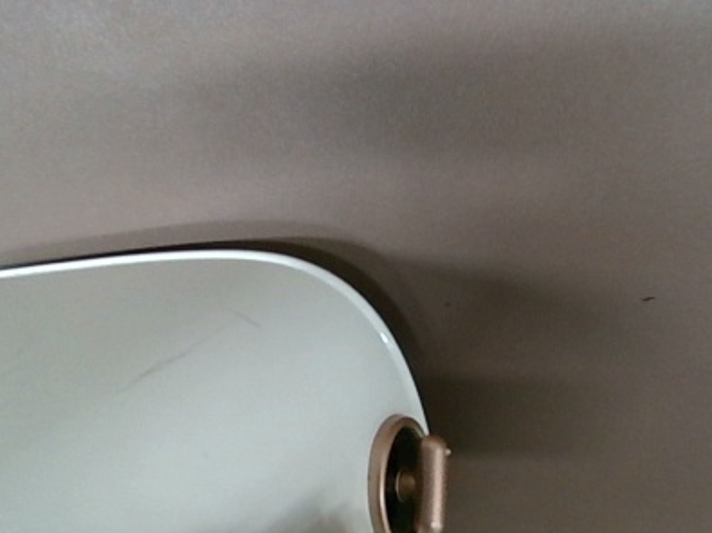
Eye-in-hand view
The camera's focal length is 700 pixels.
Input: From the camera, how far is the point at (91, 193)?
Output: The point at (91, 193) sits about 0.258 m away.
Input: How far into the scene is the point at (474, 490), counting from the camera?
Output: Roughly 0.241 m from the viewpoint.
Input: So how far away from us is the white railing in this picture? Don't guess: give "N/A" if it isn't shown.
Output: N/A
